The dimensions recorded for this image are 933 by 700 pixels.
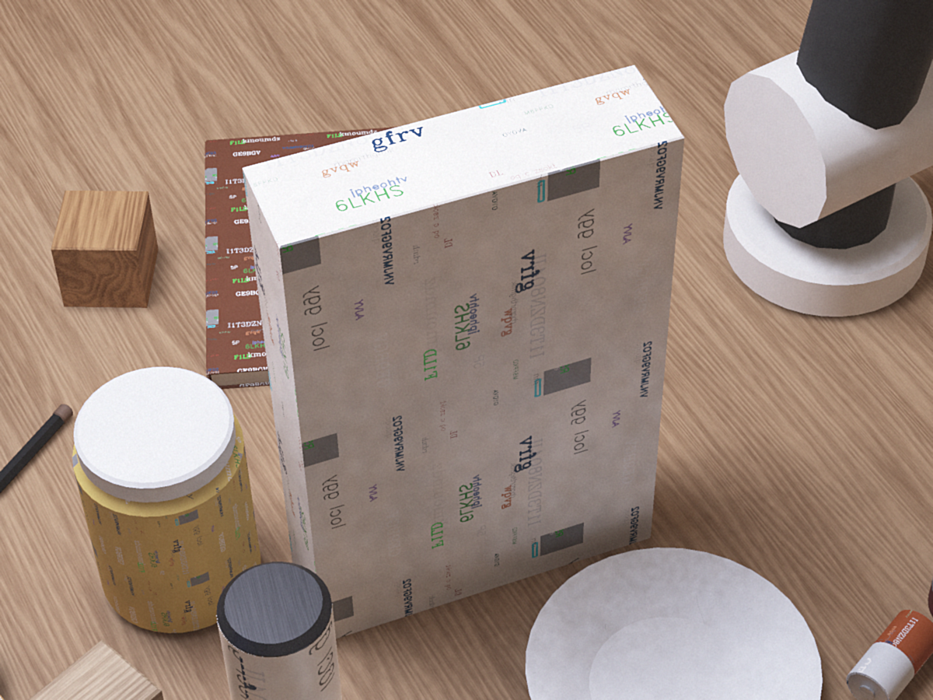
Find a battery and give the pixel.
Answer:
(892, 658)

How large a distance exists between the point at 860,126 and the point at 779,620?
0.284 meters

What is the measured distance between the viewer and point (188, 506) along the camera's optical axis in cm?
101.7

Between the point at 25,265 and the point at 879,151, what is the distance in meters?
0.526

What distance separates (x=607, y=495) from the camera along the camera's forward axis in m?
1.090

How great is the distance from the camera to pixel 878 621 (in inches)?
43.08

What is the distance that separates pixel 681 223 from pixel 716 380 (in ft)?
0.438

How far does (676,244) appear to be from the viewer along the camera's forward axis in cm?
128.9

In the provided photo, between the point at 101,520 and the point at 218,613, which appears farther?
the point at 101,520

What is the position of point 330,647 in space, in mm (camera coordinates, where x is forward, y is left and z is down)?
(955, 63, 138)

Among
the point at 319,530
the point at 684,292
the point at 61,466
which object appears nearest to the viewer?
the point at 319,530

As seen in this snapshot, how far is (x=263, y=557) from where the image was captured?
1128mm

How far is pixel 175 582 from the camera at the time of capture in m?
1.056

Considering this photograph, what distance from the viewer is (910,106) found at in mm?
1163

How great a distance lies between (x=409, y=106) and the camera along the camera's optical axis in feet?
4.532

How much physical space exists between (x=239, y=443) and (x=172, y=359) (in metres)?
0.199

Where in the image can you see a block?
[105, 249]

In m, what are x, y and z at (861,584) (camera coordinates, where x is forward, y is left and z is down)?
(1.110, -0.213, 0.126)
